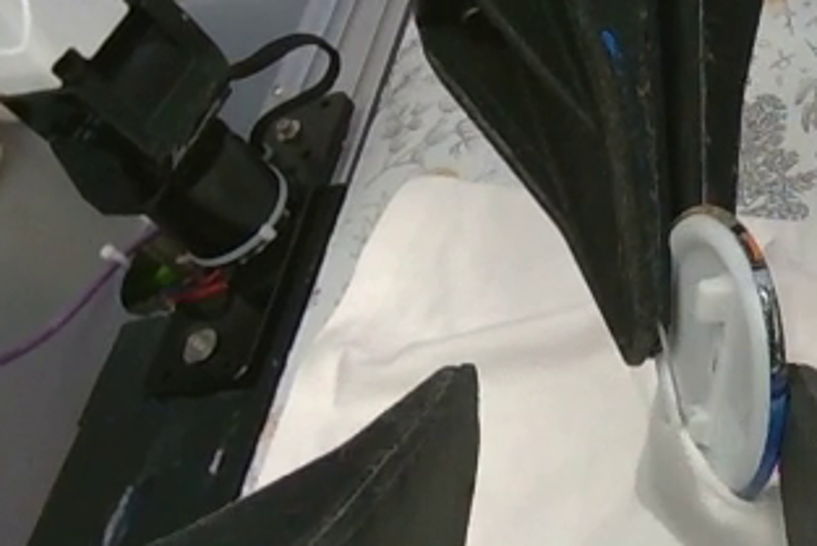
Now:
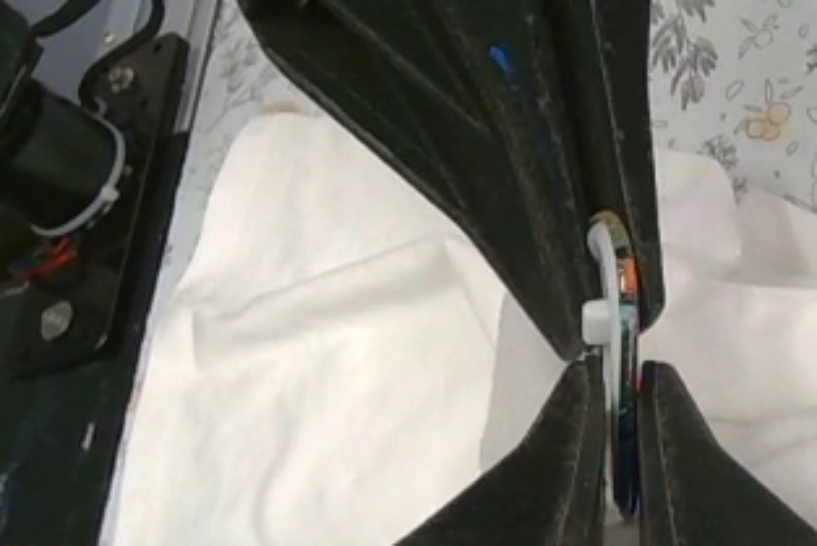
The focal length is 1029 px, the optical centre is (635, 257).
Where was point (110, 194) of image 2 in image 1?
[268, 233]
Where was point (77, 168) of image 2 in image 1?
[242, 205]
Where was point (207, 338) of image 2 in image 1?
[352, 380]
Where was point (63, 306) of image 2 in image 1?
[208, 333]
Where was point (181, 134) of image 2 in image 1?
[338, 186]
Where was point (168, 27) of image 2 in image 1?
[339, 85]
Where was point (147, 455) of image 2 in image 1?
hidden
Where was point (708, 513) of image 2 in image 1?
on the gripper
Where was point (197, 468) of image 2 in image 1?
hidden
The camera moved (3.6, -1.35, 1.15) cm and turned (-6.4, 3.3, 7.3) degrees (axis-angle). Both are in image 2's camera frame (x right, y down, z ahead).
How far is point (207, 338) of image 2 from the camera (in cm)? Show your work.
Same point in image 1: (352, 380)
Lens distortion: small
Without the rotation = (352, 380) rotated by (6.4, -3.3, -7.3) degrees = (301, 305)
Disparity in x = 301 - 207 = 94 px
Pixels from centre = 301 - 635 = -334 px
Depth = (focal length * move right - pixels from centre * move ahead) / disparity = (1029 * 3.6 - (-334) * 1.15) / 94 = (3704.4 - (-384.1)) / 94 = 4088.5 / 94 = 43.5 cm
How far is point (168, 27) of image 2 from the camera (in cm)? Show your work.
Same point in image 1: (339, 85)
Lens distortion: small
Without the rotation = (339, 85) rotated by (6.4, -3.3, -7.3) degrees = (238, 5)
Disparity in x = 238 - 168 = 70 px
Pixels from centre = 238 - 635 = -397 px
Depth = (focal length * move right - pixels from centre * move ahead) / disparity = (1029 * 3.6 - (-397) * 1.15) / 70 = (3704.4 - (-456.55)) / 70 = 4160.95 / 70 = 59.4 cm
